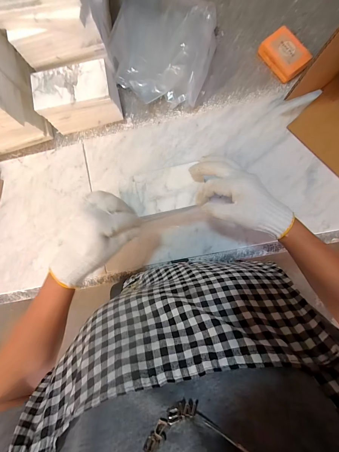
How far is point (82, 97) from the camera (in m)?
0.435
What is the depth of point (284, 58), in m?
0.466
